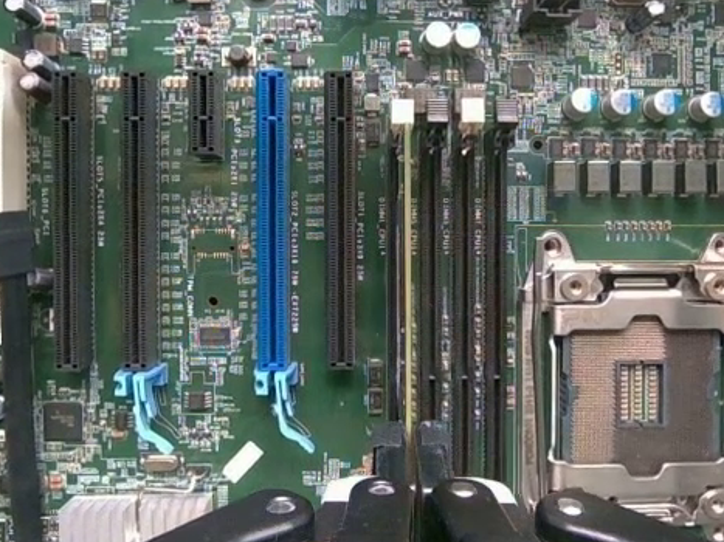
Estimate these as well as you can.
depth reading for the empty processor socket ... 8 inches.
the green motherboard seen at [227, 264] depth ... 8 inches.
